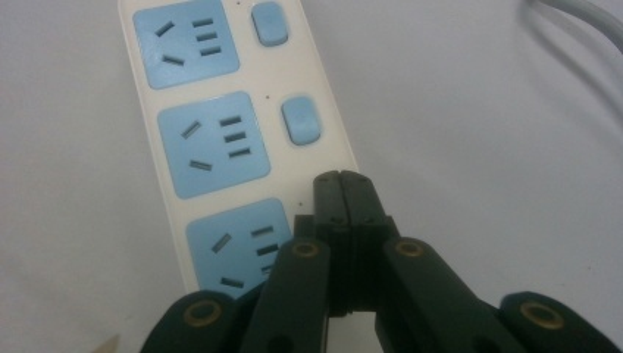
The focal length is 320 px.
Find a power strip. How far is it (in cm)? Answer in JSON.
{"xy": [221, 133], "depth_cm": 11.5}
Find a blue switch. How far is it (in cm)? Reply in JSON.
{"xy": [303, 119], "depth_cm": 11.8}
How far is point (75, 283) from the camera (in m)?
0.13
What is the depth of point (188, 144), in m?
0.11
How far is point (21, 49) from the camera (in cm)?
14.2
